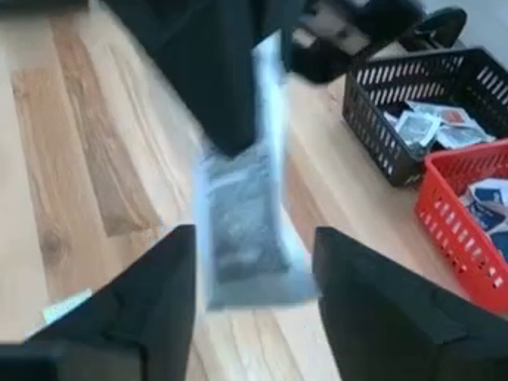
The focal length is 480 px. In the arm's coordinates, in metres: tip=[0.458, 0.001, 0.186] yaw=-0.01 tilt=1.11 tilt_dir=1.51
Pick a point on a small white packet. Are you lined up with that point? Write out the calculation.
Small white packet: pixel (247, 211)
Spot straight below the gripper: (258, 244)
Error right in the picture: about -0.002 m
Error up in the picture: about 0.007 m
Picture right, in the arm's axes = (cos(yaw), sin(yaw)) = (cos(-0.01), sin(-0.01)) = (1.000, -0.010)
Picture up, in the arm's axes = (-sin(yaw), cos(yaw)) = (0.010, 1.000)
Move = error right * picture right + error up * picture up = -0.002 * (1.000, -0.010) + 0.007 * (0.010, 1.000) = (-0.002, 0.007) m
Target = tip + move = (0.458, 0.001) + (-0.002, 0.007) = (0.456, 0.008) m
Length of the move = sqrt((-0.002)^2 + 0.007^2) = 0.007 m
Lined up (within 0.02 m)? 0.007 < 0.02, so yes
